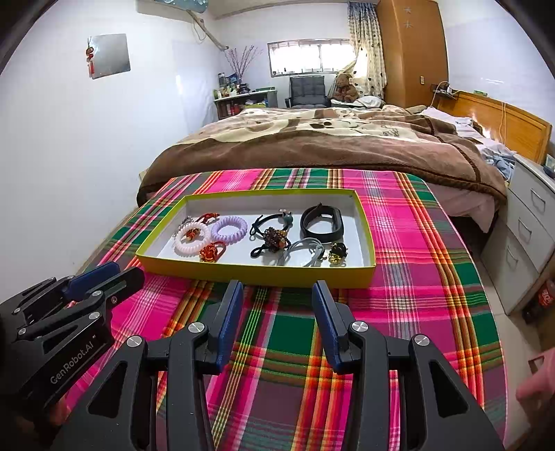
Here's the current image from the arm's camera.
closest between pixel (279,55) and pixel (214,398): pixel (214,398)
pixel (208,91) depth (from camera) (m): 2.17
pixel (345,292)-pixel (287,92) closer to camera: pixel (345,292)
